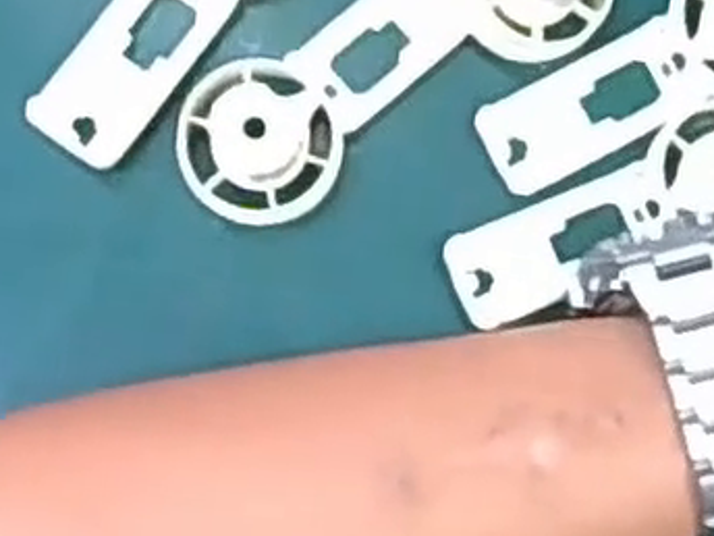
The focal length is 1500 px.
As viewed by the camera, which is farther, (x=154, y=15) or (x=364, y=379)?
(x=154, y=15)

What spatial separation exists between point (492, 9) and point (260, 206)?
0.252 ft

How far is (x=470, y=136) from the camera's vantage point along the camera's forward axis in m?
0.383

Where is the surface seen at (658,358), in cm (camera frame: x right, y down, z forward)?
(6.7, 2.0, 32.6)

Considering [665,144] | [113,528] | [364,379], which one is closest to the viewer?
[113,528]

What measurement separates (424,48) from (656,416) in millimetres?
120

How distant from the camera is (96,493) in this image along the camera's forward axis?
31.1 centimetres

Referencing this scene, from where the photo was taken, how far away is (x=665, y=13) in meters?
0.382

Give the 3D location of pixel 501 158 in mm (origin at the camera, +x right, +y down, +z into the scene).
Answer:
(37, -28, 383)

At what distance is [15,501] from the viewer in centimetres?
30.7

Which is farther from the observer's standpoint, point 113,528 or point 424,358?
point 424,358

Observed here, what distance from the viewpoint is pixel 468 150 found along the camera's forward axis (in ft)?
1.255

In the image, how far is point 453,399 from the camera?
1.091ft

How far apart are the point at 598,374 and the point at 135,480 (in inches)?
4.02

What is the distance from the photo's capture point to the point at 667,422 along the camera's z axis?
1.055ft

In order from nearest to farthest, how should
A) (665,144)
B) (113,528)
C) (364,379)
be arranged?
(113,528) < (364,379) < (665,144)

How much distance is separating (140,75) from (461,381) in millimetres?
118

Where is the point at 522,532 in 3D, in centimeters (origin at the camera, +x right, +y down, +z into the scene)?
(3.6, 5.8, 32.3)

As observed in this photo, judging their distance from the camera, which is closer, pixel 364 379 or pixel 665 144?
pixel 364 379

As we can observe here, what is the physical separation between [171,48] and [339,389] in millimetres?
105

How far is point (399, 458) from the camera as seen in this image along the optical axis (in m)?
0.322

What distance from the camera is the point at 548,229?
380 mm

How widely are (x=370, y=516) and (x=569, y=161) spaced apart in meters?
0.116
